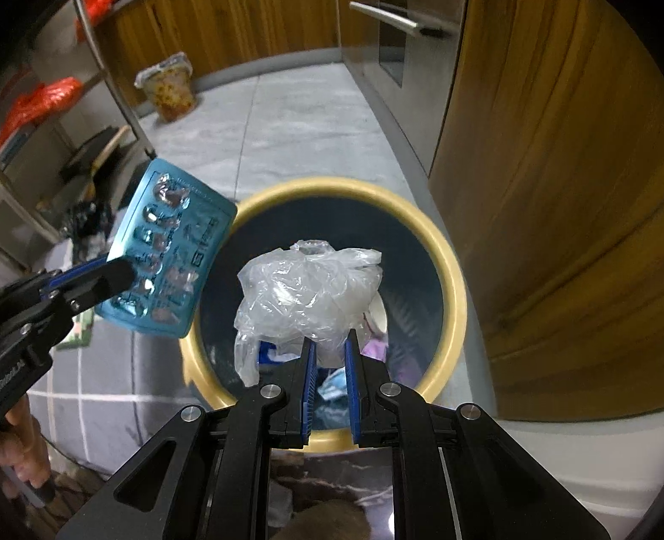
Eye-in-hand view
What's the z-distance of point (253, 111) from the camera? Give it in centimeters. No need to be exact.
About 86 cm.
What distance is there between point (253, 111) and point (169, 270)? Give it in centimeters. No need to be exact.
About 98 cm.
Say how far point (484, 337) is from point (476, 265). Give it in centimeters. No need to be exact.
About 11 cm.
please estimate depth for point (484, 337)
Give it in centimeters. No need to be exact.
About 34 cm.
Less than 77 cm between the lens and point (476, 265)? Answer yes or no.
Yes.
